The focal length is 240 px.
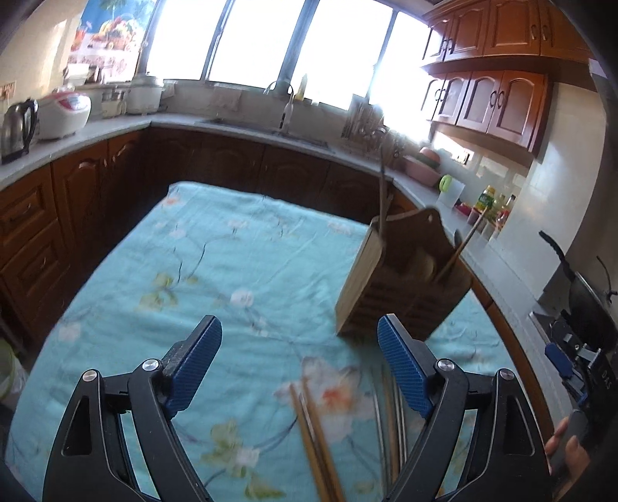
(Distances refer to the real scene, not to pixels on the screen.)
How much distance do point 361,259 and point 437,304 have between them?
0.378 feet

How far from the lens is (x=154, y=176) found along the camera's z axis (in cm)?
117.8

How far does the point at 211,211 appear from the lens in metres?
0.456

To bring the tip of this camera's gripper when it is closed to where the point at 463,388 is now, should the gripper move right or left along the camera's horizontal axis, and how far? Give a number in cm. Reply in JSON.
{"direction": "right", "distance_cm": 5.4}

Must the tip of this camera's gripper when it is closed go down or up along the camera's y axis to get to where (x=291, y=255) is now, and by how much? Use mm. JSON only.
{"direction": "up", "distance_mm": 31}

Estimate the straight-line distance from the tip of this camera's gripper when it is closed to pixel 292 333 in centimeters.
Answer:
16.3

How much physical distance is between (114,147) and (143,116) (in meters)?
0.541

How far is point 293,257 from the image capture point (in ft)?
1.348

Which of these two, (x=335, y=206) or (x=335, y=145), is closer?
(x=335, y=206)

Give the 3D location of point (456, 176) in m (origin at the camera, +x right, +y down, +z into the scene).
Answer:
(1.110, -0.536, 1.332)

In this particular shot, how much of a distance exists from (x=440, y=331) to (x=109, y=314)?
0.494m

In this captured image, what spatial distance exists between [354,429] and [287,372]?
0.097 metres

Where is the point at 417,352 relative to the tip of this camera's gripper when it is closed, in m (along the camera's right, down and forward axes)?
(0.046, 0.003, -0.053)

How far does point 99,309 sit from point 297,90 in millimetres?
1717

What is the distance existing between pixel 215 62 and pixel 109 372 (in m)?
2.101

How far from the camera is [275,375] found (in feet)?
0.742

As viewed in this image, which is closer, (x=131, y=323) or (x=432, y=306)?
(x=131, y=323)

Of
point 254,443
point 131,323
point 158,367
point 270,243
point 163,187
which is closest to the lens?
point 158,367

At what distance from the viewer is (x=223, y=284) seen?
31.2 cm

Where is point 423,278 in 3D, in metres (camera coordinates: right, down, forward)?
(0.142, 0.028, 0.243)

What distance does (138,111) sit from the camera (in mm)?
1127

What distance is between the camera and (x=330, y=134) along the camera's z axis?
5.084 ft

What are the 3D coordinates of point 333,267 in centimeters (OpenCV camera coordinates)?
(6.3, 2.5, 41.7)

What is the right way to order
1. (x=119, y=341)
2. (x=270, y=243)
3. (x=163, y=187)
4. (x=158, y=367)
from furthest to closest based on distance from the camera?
1. (x=163, y=187)
2. (x=270, y=243)
3. (x=119, y=341)
4. (x=158, y=367)

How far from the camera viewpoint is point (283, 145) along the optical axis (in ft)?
3.679

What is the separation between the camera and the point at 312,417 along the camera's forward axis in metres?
0.196
